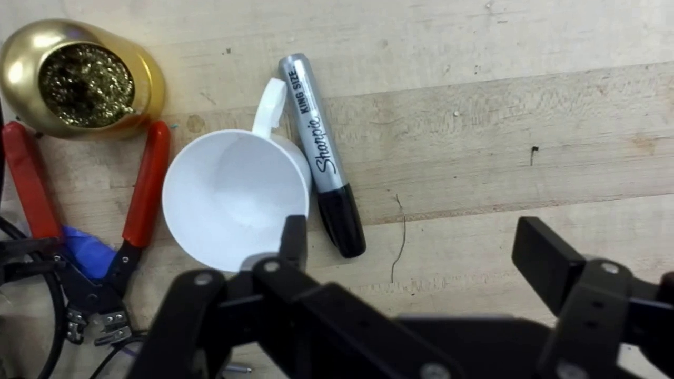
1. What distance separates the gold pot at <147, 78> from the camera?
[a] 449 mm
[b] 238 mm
[b]
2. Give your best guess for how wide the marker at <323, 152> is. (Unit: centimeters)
2.0 cm
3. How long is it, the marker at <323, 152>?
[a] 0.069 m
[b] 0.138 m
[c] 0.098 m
[b]
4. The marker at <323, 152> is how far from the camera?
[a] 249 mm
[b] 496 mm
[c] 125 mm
[a]
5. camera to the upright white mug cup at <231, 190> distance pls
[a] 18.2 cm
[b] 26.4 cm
[b]
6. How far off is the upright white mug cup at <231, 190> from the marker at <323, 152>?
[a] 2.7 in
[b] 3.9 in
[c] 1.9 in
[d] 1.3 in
[a]
